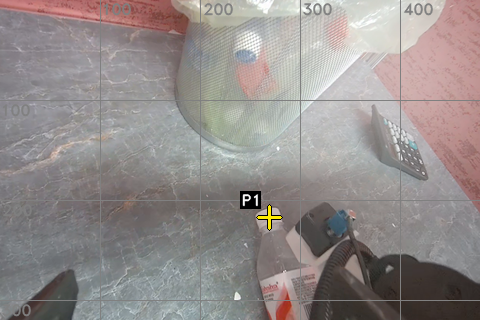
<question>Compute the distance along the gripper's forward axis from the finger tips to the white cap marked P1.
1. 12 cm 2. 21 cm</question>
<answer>2</answer>
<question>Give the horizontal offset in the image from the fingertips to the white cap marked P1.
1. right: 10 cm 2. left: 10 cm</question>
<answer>1</answer>
